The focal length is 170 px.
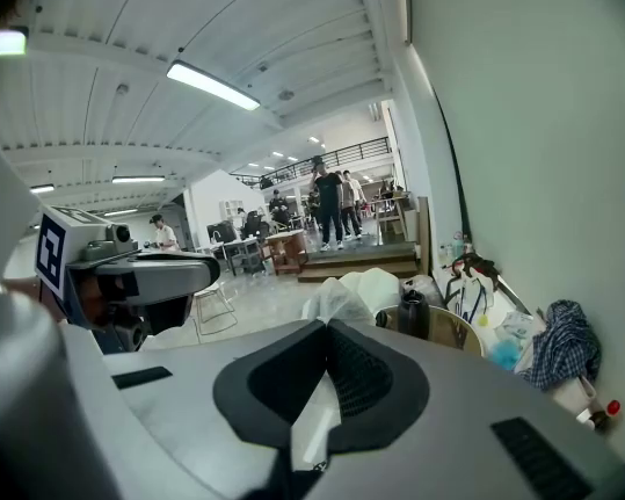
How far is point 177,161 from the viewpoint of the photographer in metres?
3.176

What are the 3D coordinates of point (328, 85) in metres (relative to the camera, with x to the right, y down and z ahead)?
(0.186, -2.334, 1.915)

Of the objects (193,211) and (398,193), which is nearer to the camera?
(398,193)

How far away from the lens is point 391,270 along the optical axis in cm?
216.1

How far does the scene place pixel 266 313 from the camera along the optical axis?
2.124m

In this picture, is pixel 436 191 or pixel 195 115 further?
pixel 195 115

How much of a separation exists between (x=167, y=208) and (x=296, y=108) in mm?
5257

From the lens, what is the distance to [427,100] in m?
1.010

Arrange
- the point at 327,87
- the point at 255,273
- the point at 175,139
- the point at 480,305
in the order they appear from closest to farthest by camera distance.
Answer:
the point at 480,305 → the point at 327,87 → the point at 175,139 → the point at 255,273

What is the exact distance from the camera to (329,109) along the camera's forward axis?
7.443 feet

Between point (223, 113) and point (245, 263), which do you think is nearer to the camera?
point (223, 113)

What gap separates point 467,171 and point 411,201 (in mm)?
2133

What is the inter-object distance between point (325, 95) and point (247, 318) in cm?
336.7

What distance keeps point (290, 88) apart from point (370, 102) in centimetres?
119.9

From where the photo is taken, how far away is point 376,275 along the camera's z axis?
54.20 inches

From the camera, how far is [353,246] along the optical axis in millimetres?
3143

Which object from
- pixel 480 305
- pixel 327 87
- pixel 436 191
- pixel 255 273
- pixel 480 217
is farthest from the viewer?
pixel 255 273

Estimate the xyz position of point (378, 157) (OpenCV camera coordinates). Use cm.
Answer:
(217.2, -308.7, 516.7)

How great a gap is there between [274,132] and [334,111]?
1.168 metres

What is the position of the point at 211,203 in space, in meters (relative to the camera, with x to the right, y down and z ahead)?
(-3.099, -1.373, 4.949)

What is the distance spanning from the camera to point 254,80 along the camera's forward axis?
161.7 cm

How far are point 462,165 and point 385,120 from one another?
5293 mm

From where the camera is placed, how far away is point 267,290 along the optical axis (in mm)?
2824
